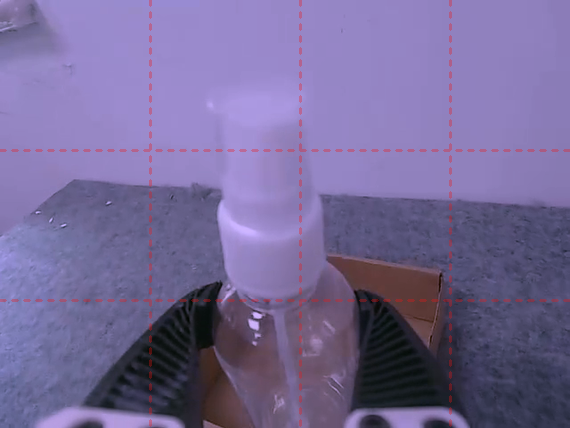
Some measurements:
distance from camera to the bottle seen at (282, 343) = 11 centimeters
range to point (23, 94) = 66 centimeters
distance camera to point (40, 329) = 44 centimeters
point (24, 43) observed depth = 59 centimeters
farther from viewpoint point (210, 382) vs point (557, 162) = point (557, 162)
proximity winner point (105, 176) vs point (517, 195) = point (517, 195)
